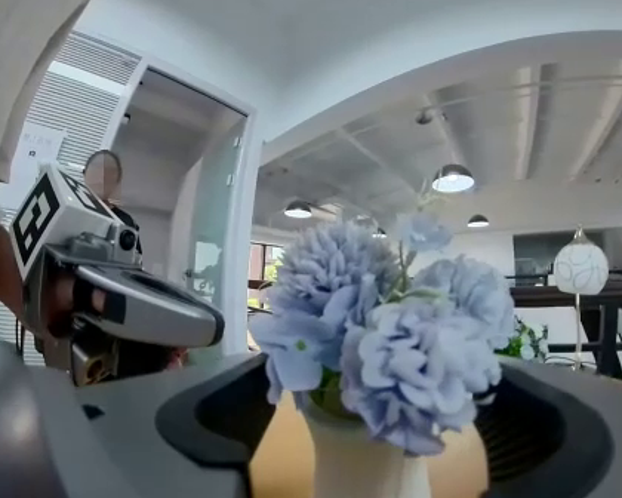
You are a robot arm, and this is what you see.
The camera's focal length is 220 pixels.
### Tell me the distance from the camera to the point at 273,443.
About 12.1 inches

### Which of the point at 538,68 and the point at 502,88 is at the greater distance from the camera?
The point at 502,88

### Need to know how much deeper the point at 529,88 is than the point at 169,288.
About 19.0 inches

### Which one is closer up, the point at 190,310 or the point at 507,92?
The point at 190,310

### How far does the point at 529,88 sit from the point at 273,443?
About 64.1 inches

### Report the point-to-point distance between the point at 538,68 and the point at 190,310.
About 56.1 inches

